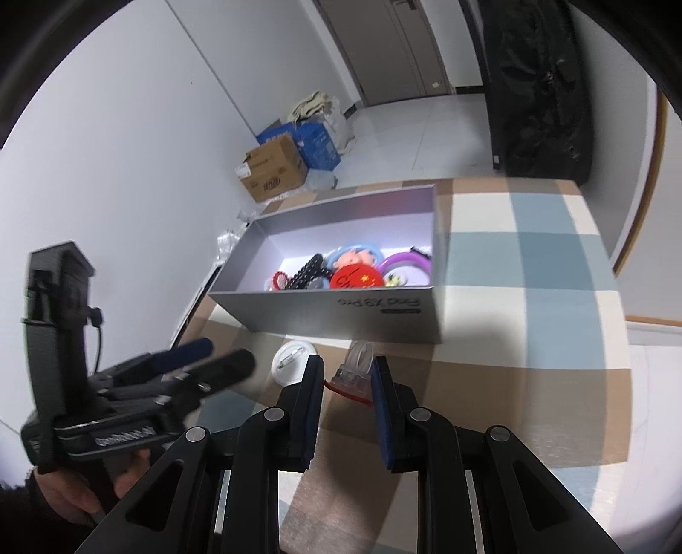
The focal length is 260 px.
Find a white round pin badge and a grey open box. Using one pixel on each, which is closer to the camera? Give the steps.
White round pin badge: at (294, 356), depth ~ 20.4 cm
Grey open box: at (341, 307), depth ~ 15.7 cm
Compare the depths: 15.7 < 20.4
Closer to the camera: grey open box
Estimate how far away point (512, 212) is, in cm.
20.6
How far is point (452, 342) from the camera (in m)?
0.164
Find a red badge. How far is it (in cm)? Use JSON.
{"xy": [354, 277], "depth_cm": 20.4}
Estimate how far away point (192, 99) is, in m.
0.764
